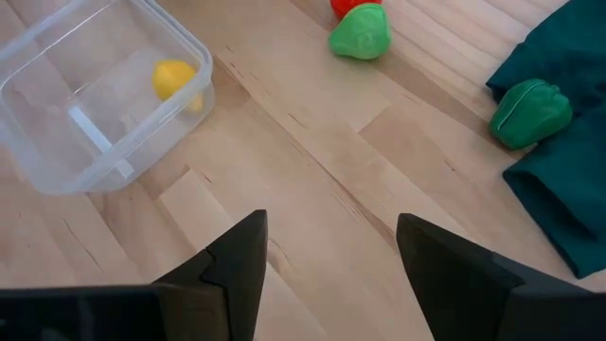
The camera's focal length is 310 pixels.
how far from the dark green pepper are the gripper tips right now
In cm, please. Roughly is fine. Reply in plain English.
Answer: The distance from the fingertips to the dark green pepper is 23 cm.
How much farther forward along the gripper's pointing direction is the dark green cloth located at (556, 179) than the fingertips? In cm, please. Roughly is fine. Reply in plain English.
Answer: Measured along the approach axis, the fingertips are short of the dark green cloth by 12 cm.
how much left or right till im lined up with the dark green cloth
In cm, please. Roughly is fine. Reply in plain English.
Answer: For the fingers to line up with the dark green cloth, the hand should shift 18 cm to the right.
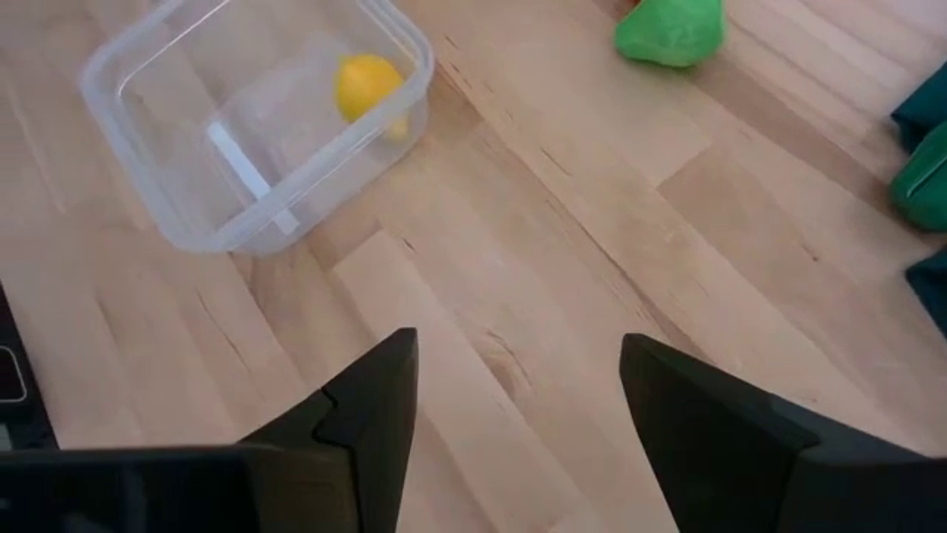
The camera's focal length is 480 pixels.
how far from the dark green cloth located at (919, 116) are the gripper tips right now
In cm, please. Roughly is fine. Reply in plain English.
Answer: The distance from the fingertips to the dark green cloth located at (919, 116) is 28 cm.
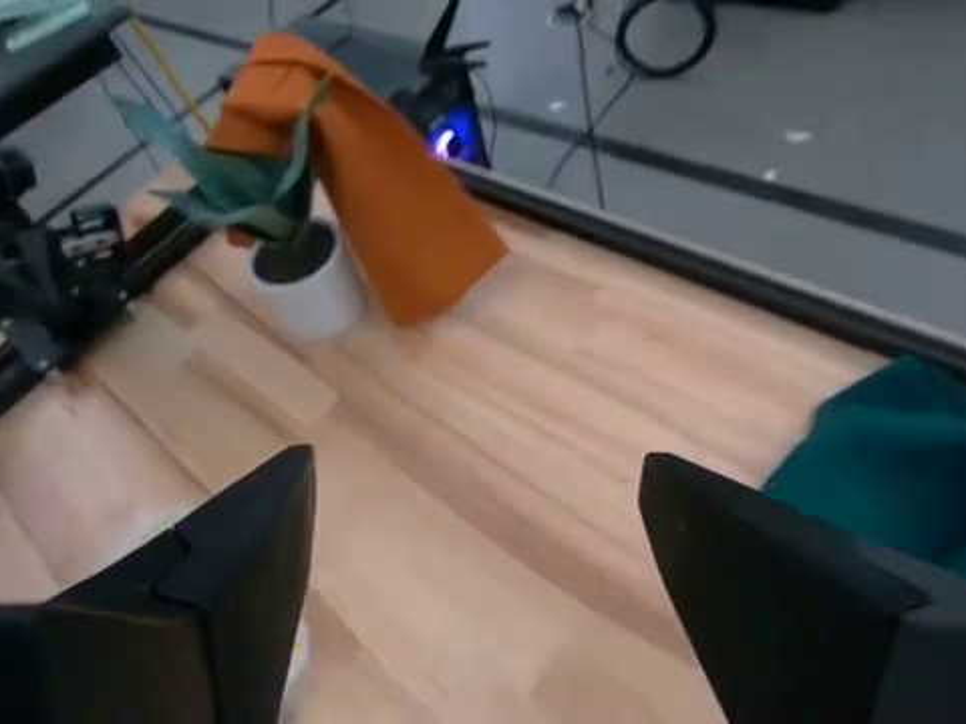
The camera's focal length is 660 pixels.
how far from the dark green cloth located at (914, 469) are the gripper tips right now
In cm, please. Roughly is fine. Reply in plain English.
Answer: The distance from the fingertips to the dark green cloth located at (914, 469) is 40 cm.
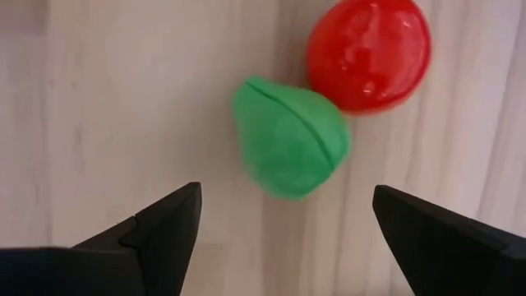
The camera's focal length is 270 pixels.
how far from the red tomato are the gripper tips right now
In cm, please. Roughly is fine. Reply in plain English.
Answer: The distance from the fingertips to the red tomato is 7 cm.
